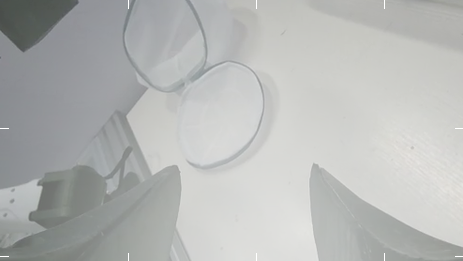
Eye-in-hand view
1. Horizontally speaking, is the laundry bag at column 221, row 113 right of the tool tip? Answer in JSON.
{"estimate": false}
